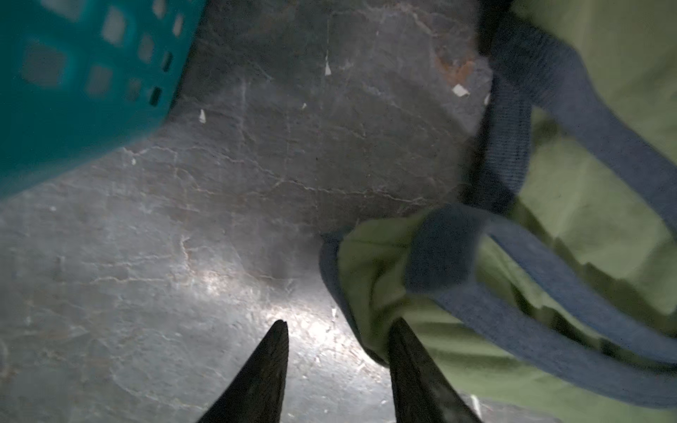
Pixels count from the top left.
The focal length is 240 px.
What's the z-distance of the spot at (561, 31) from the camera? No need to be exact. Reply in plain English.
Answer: As far as I can tell, the spot at (561, 31) is 84mm from the camera.
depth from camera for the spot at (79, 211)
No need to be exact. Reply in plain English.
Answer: Along the camera's viewing axis, the spot at (79, 211) is 97mm out.
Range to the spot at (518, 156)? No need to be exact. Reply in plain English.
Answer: The spot at (518, 156) sits 100mm from the camera.
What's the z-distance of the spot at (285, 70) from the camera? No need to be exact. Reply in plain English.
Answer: The z-distance from the camera to the spot at (285, 70) is 96mm.
